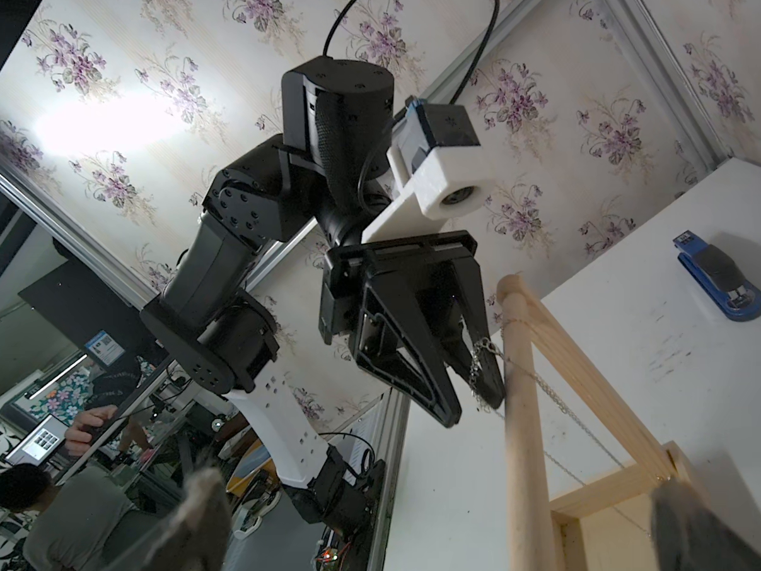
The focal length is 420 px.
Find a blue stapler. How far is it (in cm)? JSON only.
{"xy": [720, 275], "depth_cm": 44.9}
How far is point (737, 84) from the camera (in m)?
0.57
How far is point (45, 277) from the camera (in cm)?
89.6
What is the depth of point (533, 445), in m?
0.19
